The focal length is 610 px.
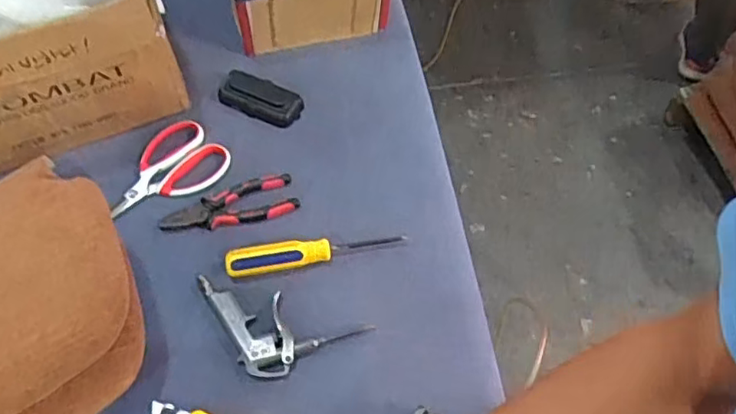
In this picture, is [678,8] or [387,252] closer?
[387,252]

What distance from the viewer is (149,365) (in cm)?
60.9

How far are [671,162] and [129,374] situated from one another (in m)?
1.484

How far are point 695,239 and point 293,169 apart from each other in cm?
114.4

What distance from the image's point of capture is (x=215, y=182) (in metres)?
0.731

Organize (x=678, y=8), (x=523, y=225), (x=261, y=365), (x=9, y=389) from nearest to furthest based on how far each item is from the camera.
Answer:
1. (x=9, y=389)
2. (x=261, y=365)
3. (x=523, y=225)
4. (x=678, y=8)

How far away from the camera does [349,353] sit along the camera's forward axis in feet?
2.100

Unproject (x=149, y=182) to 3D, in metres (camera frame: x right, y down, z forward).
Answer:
(-0.264, -0.030, 0.739)

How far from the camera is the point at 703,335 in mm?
369

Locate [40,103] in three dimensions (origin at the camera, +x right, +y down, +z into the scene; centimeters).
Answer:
(-36.2, -11.5, 67.6)

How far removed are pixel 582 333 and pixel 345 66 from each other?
3.160 feet

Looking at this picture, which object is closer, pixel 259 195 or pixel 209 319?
pixel 209 319

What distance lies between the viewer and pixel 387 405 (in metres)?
0.626

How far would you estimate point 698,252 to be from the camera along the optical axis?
1.455 m

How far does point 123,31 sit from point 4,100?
0.495 ft

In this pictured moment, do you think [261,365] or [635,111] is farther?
[635,111]

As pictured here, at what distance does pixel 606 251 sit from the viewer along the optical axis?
151.5 cm

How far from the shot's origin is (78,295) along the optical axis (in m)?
0.522

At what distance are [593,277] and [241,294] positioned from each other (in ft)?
3.557

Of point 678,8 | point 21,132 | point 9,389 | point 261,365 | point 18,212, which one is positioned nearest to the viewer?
point 9,389

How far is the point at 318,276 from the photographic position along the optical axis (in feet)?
2.223

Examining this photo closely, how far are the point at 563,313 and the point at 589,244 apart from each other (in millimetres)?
187

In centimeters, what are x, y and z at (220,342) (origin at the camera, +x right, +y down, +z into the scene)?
(-15.2, 14.0, 63.2)
